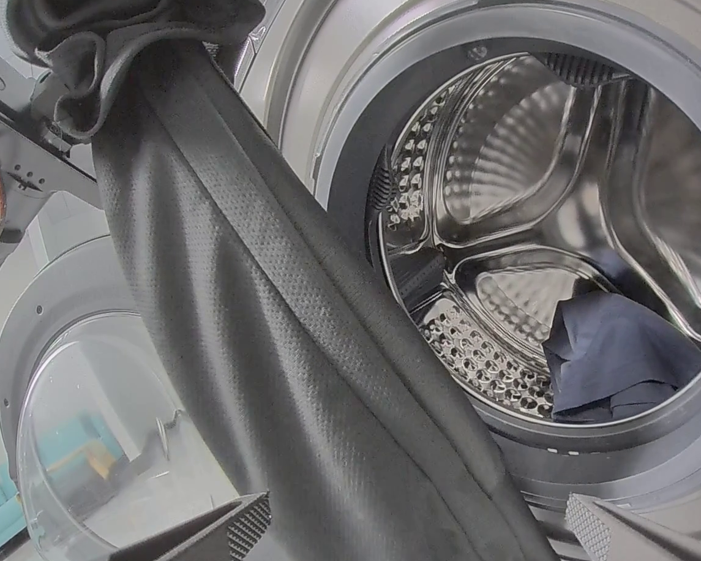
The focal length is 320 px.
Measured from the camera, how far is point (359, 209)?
0.918 feet

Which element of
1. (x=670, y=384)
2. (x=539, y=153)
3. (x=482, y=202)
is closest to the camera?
(x=670, y=384)

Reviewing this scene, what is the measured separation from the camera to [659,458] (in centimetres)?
10.8

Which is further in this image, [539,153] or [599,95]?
[539,153]

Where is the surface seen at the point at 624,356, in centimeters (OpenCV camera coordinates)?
(24.9, 6.2, 21.7)

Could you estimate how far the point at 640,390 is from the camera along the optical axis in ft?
0.62

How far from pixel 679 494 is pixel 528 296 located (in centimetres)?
37.1

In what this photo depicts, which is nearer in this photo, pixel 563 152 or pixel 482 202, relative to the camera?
pixel 563 152

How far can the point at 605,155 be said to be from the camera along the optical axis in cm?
28.7

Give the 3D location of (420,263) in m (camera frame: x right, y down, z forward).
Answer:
(0.109, -0.029, 0.496)

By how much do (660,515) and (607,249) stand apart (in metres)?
0.31

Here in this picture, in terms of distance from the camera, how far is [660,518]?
9.8 cm

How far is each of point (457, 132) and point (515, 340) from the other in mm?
337

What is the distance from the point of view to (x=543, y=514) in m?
0.17

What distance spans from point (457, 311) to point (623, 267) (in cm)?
27.1

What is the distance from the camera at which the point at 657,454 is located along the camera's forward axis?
0.11 metres

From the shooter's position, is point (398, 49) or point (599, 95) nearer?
point (398, 49)

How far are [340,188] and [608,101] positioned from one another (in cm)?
32.2

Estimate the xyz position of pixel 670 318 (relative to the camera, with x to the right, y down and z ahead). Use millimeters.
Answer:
(381, 29, 263)

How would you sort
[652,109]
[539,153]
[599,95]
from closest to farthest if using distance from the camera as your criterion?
[652,109] < [599,95] < [539,153]

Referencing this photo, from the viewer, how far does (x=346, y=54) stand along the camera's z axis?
19.0cm

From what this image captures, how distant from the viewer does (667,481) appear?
9.5cm

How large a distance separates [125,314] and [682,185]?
60.9 centimetres
